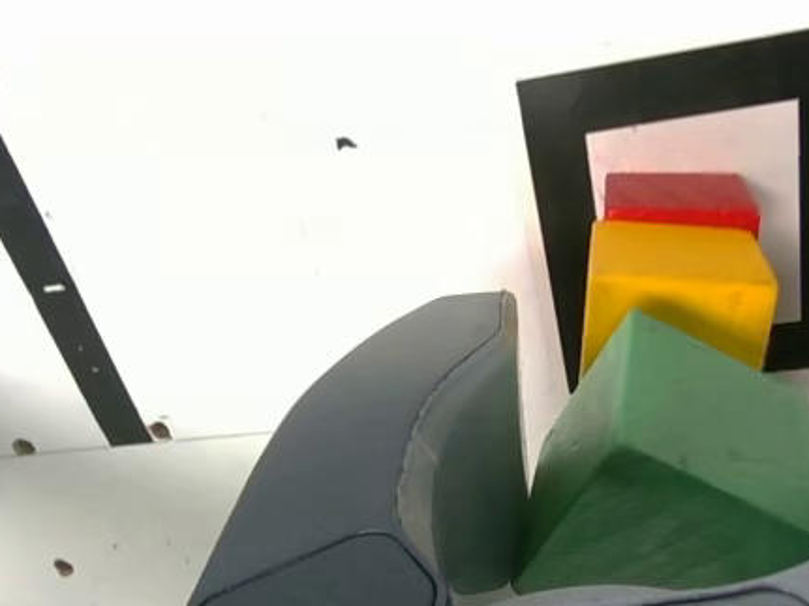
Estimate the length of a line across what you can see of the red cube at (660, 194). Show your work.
True size ≈ 4.3 cm
Endpoints: (605, 188), (758, 206)
Size in pixels = √((758 - 605)² + (206 - 188)²) = 154 px
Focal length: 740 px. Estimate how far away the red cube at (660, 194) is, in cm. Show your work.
Distance = focal length × true size / size in pixels = 740 × 4.3 / 154 = 20.7 cm
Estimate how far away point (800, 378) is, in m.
0.250
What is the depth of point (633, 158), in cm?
22.2
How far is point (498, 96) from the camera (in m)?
0.217
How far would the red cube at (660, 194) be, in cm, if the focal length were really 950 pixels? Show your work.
Distance = focal length × true size / size in pixels = 950 × 4.3 / 154 = 26.5 cm
